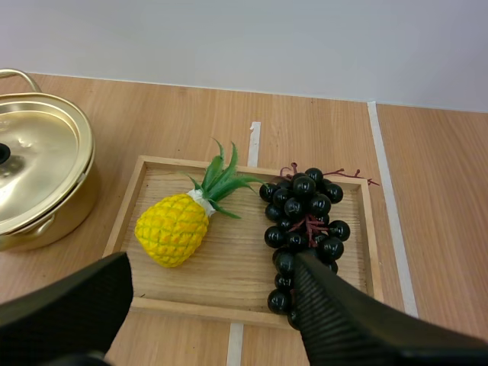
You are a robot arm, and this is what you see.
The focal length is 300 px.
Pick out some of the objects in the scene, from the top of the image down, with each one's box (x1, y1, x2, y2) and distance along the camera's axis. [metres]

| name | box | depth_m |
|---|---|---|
| gold metal pot | [0, 69, 99, 251] | 0.263 |
| yellow toy pineapple | [135, 141, 262, 268] | 0.249 |
| wooden tray | [104, 156, 383, 328] | 0.287 |
| black grape bunch | [259, 163, 350, 329] | 0.276 |

